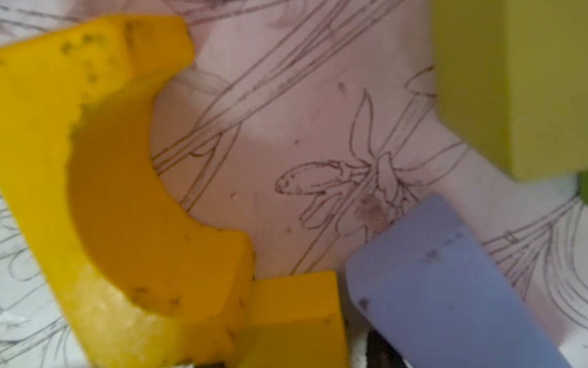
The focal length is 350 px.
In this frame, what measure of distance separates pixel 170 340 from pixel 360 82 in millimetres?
61

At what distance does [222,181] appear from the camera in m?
0.09

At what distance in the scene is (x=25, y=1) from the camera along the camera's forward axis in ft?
0.23

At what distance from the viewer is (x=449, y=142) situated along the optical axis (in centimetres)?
7.9

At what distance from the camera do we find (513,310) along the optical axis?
78 mm

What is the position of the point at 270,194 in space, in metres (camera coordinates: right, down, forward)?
(-0.006, 0.002, 0.086)

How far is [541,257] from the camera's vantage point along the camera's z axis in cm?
9.0

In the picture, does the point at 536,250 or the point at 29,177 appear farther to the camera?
the point at 536,250

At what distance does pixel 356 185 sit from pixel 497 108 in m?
0.04

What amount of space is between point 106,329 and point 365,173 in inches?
2.37

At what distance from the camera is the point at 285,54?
2.90 inches

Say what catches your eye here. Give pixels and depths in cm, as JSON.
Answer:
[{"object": "blue block", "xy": [463, 322], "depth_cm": 7.9}, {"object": "small yellow block", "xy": [294, 313], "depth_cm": 8.5}, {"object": "yellow arch", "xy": [112, 196], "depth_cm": 6.7}]

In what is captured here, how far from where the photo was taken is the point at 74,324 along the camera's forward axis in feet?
0.21

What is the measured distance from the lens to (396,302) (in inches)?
3.07

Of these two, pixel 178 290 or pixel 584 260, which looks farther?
pixel 584 260

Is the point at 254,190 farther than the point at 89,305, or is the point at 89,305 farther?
the point at 254,190

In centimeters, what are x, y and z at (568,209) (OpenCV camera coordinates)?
(6.7, 0.6, 8.4)

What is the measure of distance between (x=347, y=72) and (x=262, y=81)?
0.062ft
